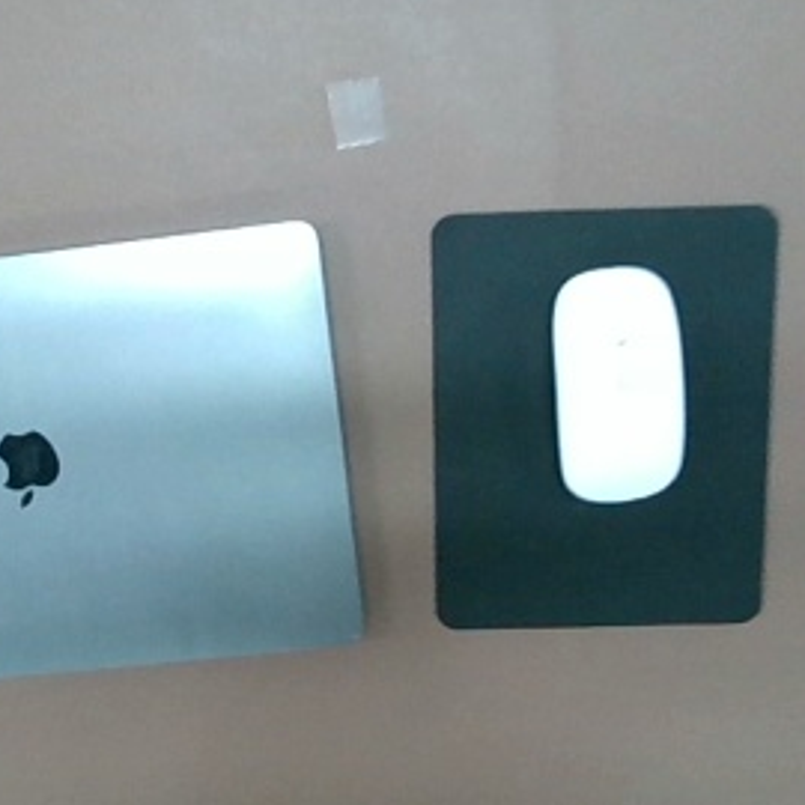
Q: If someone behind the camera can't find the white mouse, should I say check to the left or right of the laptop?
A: right
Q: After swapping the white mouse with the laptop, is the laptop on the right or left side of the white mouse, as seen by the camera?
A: right
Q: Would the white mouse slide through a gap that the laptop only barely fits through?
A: yes
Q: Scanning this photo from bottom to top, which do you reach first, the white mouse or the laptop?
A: the laptop
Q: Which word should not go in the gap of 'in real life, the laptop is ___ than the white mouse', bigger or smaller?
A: smaller
